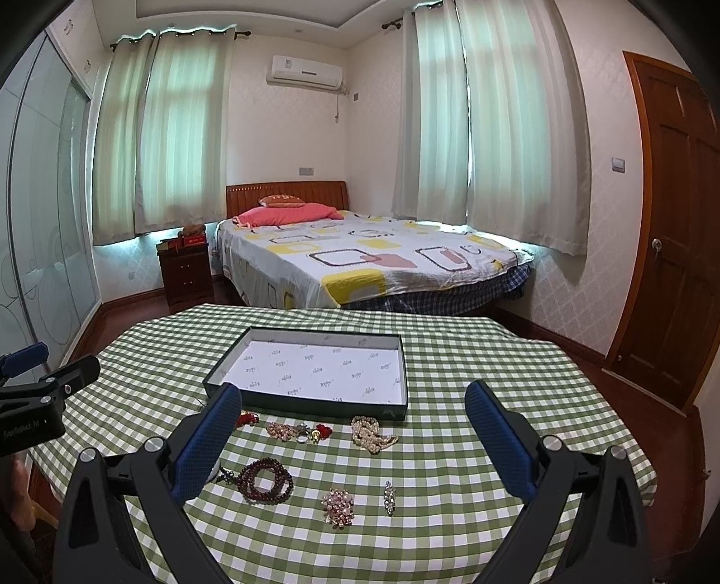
Could you estimate how far the point at (445, 100) is from the camera in meters? Tell me briefly.
Answer: Roughly 1.69 m.
Could you estimate how far the point at (388, 202) is from the camera in meters? Tell me briefly.
Answer: Roughly 2.61 m.
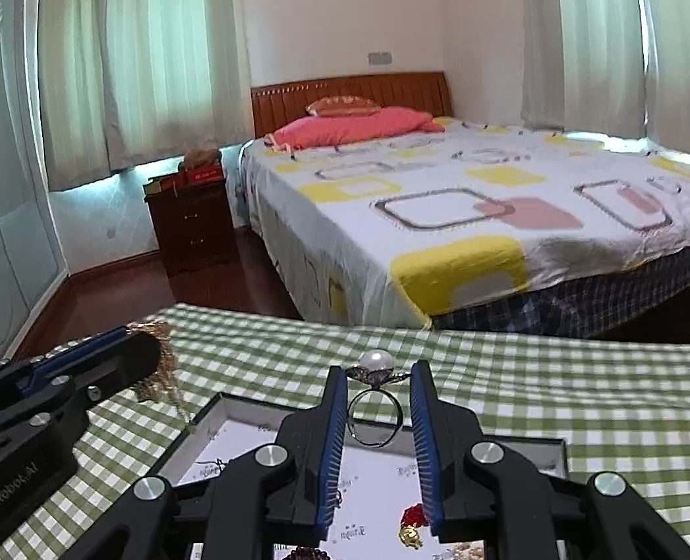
Could you estimate how far the point at (51, 197) is from the camera in meters? Tell me briefly.
Answer: Roughly 2.05 m.
Could you estimate how far the point at (180, 74) is from the camera in meters? Tell me briefly.
Answer: Roughly 2.04 m.
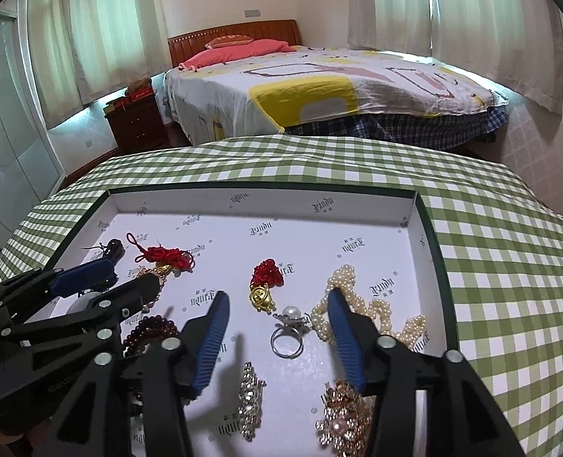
Could you estimate how far the point at (183, 171) is from the camera in meters? Tell me briefly.
Answer: Roughly 0.31 m.
Could you estimate how far the point at (229, 219) is from the camera in meters? Tell me briefly.
Answer: Roughly 0.22 m.
